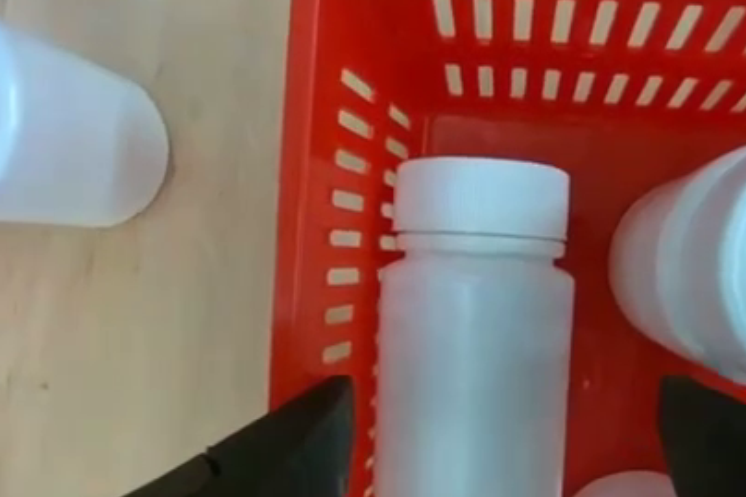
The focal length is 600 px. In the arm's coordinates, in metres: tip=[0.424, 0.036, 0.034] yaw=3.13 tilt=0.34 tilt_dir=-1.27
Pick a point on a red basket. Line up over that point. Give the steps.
Red basket: at (652, 67)
Where the gripper would land: (524, 369)
Gap right in the picture ≈ 0.026 m
Gap up in the picture ≈ 0.066 m
Picture right, in the arm's axes = (cos(yaw), sin(yaw)) = (cos(3.13), sin(3.13)) = (-1.000, 0.012)
Picture up, in the arm's axes = (-sin(yaw), cos(yaw)) = (-0.012, -1.000)
Move = gap right * picture right + gap up * picture up = 0.026 * (-1.000, 0.012) + 0.066 * (-0.012, -1.000) = (-0.027, -0.066) m
Goal = tip + move = (0.424, 0.036) + (-0.027, -0.066) = (0.397, -0.030) m
Distance to move = sqrt((-0.027)^2 + (-0.066)^2) = 0.071 m
Lined up to begin with (within 0.02 m)? 0.071 >= 0.02, so no
